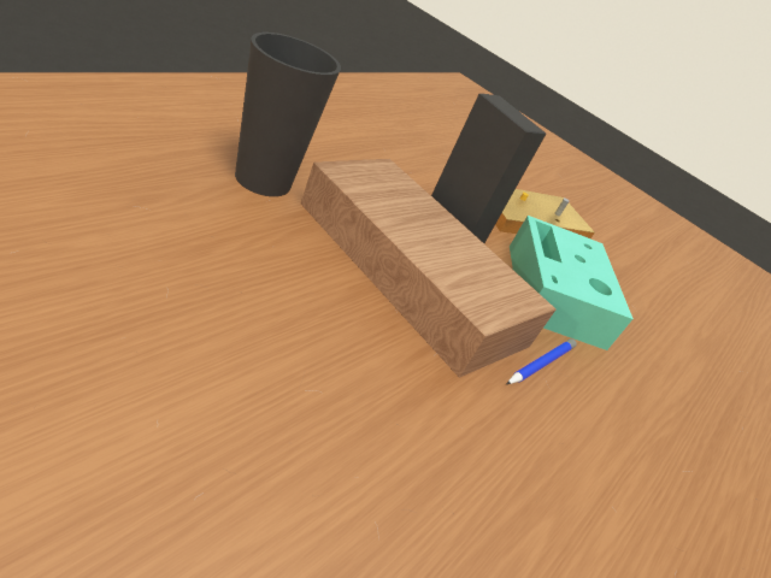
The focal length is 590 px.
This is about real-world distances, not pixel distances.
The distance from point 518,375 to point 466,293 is 2.7 inches.
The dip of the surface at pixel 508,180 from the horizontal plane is 90 degrees.
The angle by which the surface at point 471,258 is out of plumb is 90 degrees.
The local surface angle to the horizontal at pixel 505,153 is 90 degrees.
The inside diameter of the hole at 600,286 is 0.8 inches.
